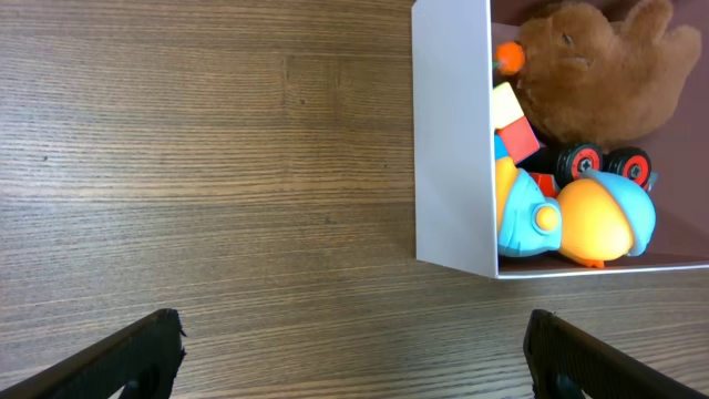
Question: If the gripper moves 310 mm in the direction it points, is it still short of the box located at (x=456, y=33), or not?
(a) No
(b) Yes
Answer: a

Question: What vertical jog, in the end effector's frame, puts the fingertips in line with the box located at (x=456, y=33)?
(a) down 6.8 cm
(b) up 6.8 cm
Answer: b

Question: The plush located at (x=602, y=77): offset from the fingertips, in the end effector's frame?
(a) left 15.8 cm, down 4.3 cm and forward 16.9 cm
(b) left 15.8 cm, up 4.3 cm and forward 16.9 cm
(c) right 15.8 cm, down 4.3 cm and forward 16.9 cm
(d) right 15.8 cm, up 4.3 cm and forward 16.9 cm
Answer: d

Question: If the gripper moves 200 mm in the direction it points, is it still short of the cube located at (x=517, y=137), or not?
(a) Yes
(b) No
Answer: b

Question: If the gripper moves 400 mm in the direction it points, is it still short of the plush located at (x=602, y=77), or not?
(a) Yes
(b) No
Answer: b

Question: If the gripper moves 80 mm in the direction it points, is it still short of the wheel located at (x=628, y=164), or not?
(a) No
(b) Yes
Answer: b

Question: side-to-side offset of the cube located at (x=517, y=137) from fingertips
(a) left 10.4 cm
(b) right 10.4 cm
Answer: b

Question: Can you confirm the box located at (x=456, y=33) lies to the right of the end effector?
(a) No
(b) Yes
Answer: b

